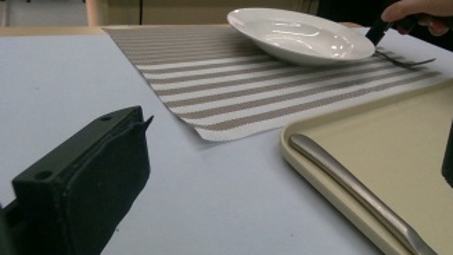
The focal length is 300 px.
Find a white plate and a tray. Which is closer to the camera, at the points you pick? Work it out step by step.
White plate: pixel (302, 39), depth ≈ 49.0 cm
Tray: pixel (384, 136), depth ≈ 28.2 cm
Depths: 28.2 < 49.0
Closer: tray
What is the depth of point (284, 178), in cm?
21.2
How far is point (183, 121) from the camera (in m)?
0.247
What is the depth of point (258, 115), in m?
0.277
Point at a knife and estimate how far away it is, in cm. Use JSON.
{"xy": [305, 144], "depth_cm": 23.6}
